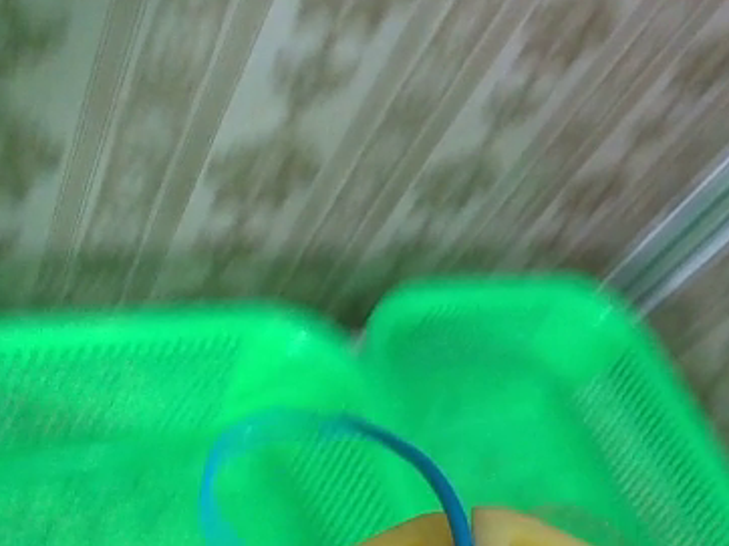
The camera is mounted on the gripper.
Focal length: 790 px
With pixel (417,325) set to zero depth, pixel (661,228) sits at 0.151 metres.
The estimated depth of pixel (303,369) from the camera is 0.483 metres.
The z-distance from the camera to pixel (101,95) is 0.374 metres.
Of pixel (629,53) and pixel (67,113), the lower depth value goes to pixel (67,113).
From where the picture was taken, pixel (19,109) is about 0.366 metres away.
